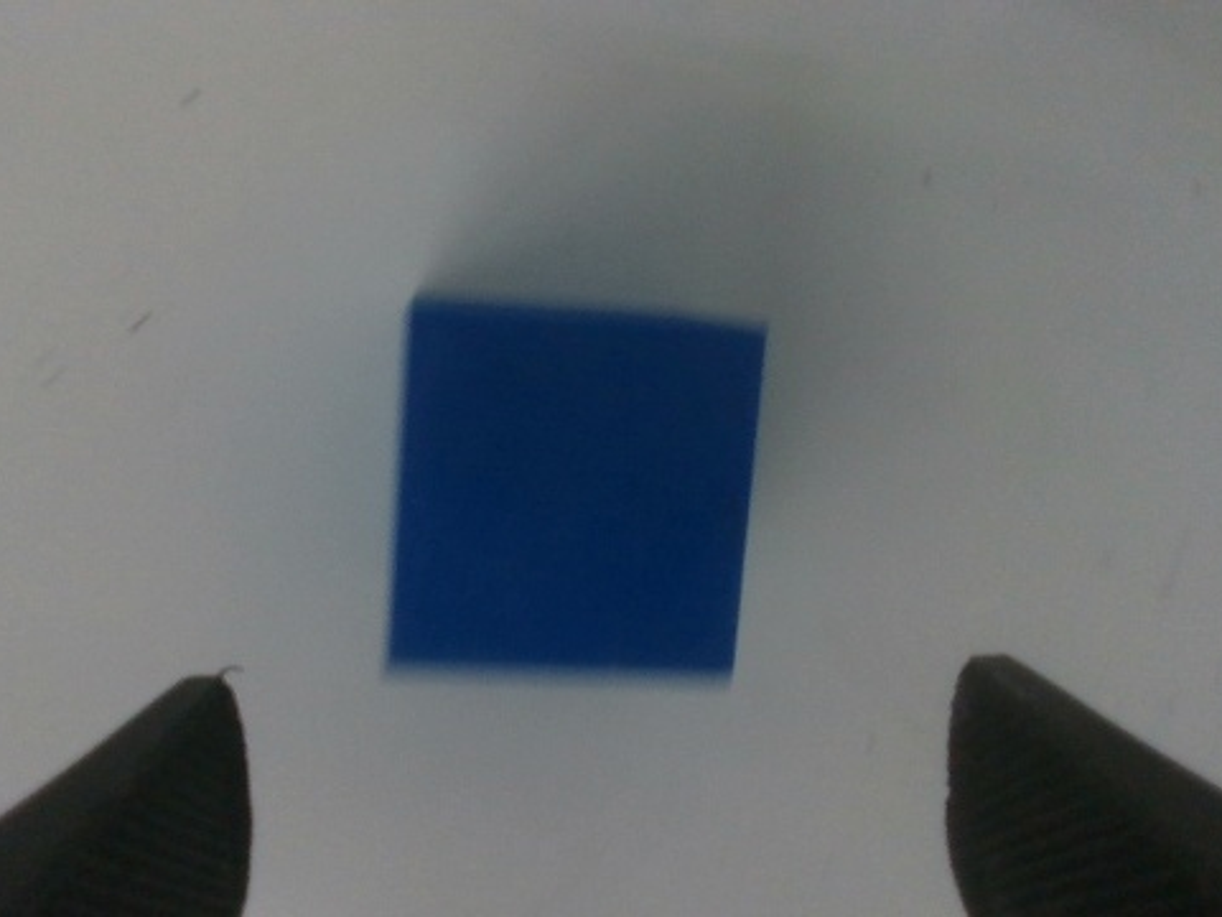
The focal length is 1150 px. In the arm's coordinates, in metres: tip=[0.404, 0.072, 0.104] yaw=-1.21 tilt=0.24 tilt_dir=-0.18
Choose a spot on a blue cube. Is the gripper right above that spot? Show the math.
Blue cube: pixel (576, 490)
Going straight down, the gripper lands at: (556, 618)
Gap right in the picture ≈ 0.004 m
Gap up in the picture ≈ 0.018 m
Picture right, in the arm's axes = (cos(yaw), sin(yaw)) = (cos(-1.21), sin(-1.21)) = (0.353, -0.936)
Picture up, in the arm's axes = (-sin(yaw), cos(yaw)) = (0.936, 0.353)
Move = gap right · picture right + gap up · picture up = 0.004 · (0.353, -0.936) + 0.018 · (0.936, 0.353) = (0.018, 0.003) m
Goal = tip + move = (0.404, 0.072) + (0.018, 0.003) = (0.422, 0.075) m
Distance to move = √(0.018² + 0.003²) = 0.018 m
Lined up (within 0.02 m)? 0.018 < 0.02, so yes
